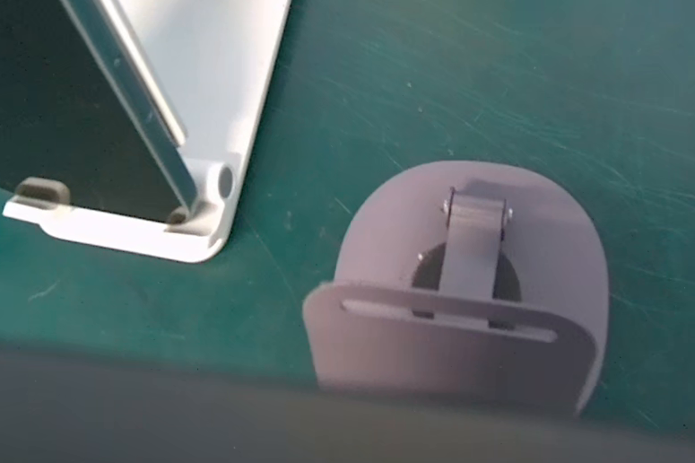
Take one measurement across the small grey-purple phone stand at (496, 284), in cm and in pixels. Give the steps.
Real size ≈ 8.4 cm
Edges: (336, 265), (609, 299)
Apparent size = √((609 − 336)² + (299 − 265)²) = 275 px
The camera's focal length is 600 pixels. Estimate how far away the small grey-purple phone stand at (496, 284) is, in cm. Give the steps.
Distance from the camera = focal length × real size / apparent size = 600 × 8.4 / 275 = 18.3 cm
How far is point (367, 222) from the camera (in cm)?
19.4
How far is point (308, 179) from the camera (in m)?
0.200
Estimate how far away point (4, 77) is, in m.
0.141
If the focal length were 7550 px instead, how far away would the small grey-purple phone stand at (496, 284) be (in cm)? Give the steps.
Distance from the camera = focal length × real size / apparent size = 7550 × 8.4 / 275 = 230.6 cm
